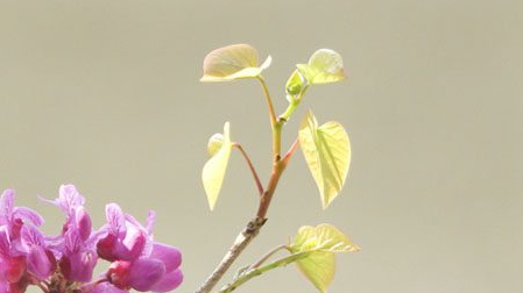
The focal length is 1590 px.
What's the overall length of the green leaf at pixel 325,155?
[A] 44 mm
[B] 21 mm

B

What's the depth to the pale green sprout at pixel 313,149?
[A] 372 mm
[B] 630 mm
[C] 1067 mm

A

